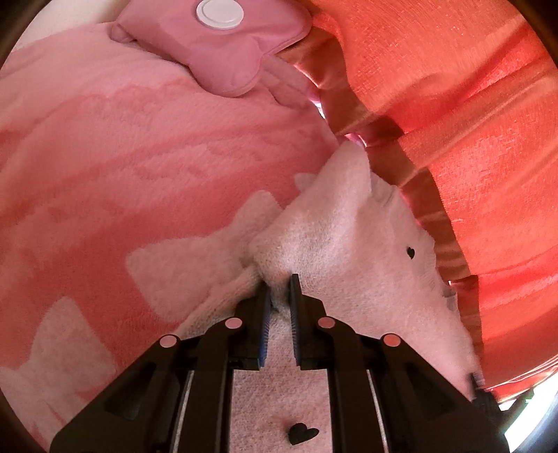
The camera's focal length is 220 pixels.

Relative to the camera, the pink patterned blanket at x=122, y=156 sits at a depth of 0.103 meters.
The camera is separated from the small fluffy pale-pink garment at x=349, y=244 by 0.180 meters.
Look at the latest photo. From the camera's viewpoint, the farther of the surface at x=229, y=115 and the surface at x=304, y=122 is the surface at x=304, y=122.
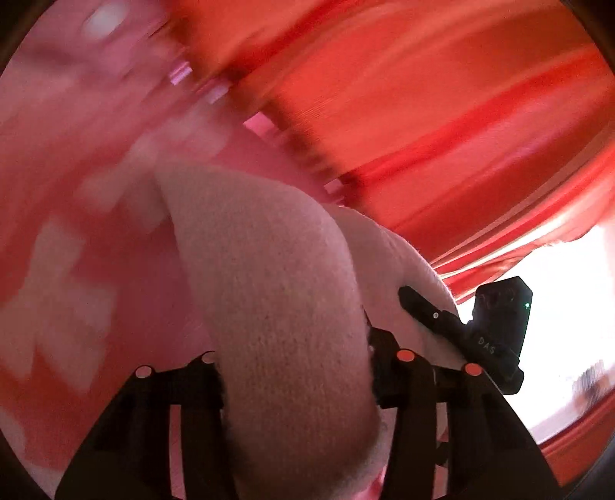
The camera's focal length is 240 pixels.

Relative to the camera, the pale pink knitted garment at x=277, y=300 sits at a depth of 0.081 meters.
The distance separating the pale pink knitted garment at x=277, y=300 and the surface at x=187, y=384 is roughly 0.047 meters.
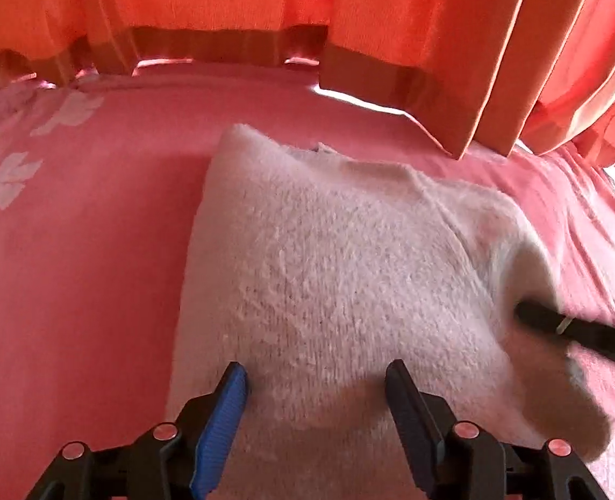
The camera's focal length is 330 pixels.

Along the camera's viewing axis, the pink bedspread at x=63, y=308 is 0.181 meters out.
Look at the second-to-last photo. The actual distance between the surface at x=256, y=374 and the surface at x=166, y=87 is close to 0.388 meters.
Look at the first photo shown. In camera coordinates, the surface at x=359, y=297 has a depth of 0.168 meters.
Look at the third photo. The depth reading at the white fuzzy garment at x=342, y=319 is 0.136 meters.
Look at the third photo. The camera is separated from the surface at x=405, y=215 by 0.191 meters.
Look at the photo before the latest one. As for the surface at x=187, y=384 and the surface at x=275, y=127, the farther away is the surface at x=275, y=127.
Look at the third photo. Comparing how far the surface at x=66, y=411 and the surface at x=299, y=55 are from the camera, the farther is the surface at x=299, y=55.
